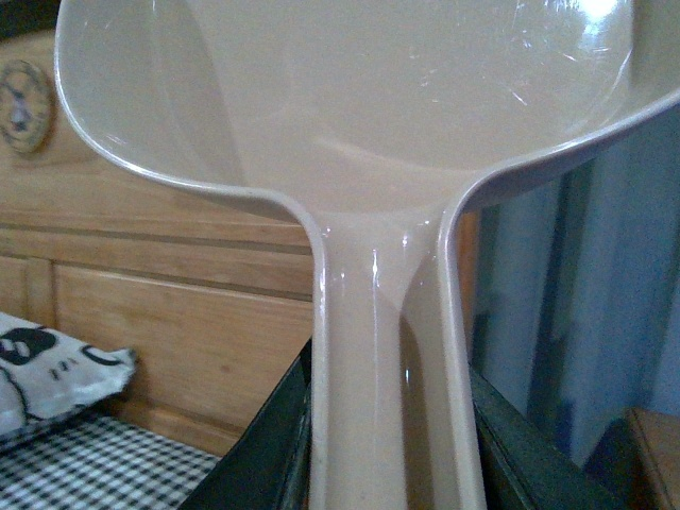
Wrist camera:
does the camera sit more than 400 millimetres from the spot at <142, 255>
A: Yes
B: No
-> A
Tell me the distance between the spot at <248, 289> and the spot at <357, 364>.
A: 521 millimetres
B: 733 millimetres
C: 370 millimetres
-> A
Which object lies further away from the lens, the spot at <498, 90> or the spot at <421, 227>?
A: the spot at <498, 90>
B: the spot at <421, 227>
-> A
